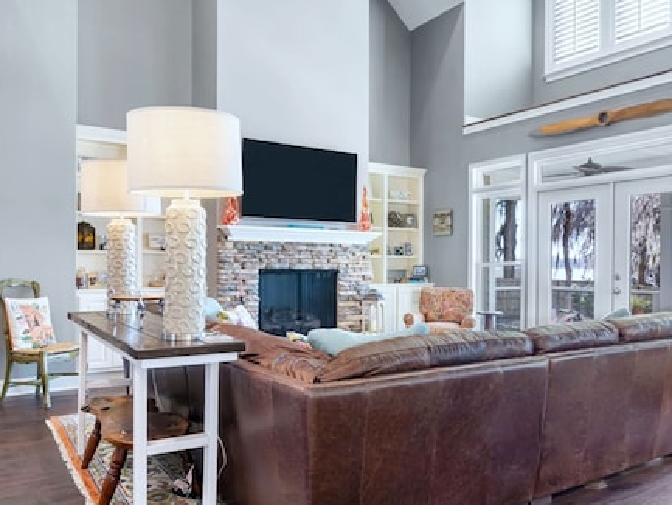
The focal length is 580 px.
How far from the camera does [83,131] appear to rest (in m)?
5.91

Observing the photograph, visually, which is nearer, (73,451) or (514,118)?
(73,451)

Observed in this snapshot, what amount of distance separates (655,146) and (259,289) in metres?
4.25

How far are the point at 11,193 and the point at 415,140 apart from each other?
510 centimetres

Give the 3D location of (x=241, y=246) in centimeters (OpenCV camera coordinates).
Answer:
(-100, -6, 616)

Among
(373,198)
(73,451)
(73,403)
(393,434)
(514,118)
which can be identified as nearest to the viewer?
(393,434)

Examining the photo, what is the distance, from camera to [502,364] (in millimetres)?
2417

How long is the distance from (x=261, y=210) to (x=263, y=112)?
3.51ft

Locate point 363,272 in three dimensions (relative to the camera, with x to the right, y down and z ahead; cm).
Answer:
(34, 25, 698)

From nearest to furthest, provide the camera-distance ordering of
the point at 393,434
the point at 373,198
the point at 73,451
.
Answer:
the point at 393,434 → the point at 73,451 → the point at 373,198

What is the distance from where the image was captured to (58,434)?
387 centimetres

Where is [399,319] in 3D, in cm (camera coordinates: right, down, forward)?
(83, 87, 750)

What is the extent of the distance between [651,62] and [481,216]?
2569 millimetres

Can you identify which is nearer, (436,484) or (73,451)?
(436,484)

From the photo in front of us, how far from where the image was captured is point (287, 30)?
256 inches

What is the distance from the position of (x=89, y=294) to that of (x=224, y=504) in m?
3.54

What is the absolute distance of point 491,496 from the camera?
2.44m

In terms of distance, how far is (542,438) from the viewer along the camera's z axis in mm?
2581

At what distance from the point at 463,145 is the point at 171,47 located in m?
3.68

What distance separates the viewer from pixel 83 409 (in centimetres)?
299

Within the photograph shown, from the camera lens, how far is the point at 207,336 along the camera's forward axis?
2445mm

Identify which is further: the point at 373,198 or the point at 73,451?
the point at 373,198

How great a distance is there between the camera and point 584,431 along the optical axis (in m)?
2.76
